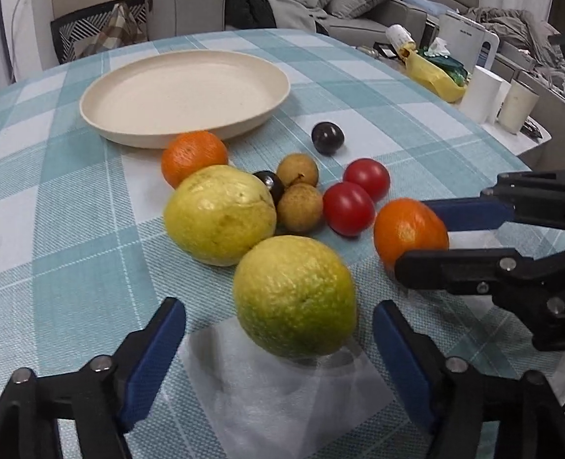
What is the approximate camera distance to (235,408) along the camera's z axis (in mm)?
110

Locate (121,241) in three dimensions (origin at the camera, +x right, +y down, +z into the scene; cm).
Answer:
(-9.3, 0.7, 15.7)

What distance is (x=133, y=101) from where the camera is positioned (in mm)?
256

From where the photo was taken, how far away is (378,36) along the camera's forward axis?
3.939 ft

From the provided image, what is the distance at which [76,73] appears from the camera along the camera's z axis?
0.321 m

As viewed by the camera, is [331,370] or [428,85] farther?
[428,85]

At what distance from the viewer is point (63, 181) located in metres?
0.182

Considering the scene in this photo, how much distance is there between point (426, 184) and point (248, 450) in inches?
8.72

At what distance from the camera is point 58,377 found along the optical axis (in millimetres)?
61

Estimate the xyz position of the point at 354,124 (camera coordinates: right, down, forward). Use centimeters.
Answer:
(6.9, -10.0, 27.2)

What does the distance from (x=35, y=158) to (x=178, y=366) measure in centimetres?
22.4

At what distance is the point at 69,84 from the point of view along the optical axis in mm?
294

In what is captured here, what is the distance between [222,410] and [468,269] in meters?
0.114

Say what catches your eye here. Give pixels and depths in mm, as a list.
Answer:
- yellow fruit (218,216): 123 mm
- cream plate (184,96): 268 mm
- green-yellow citrus (294,295): 100 mm
- sofa (364,32): 1152 mm

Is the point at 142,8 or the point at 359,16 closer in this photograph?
the point at 142,8

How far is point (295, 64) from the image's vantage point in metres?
0.369

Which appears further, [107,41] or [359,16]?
[359,16]
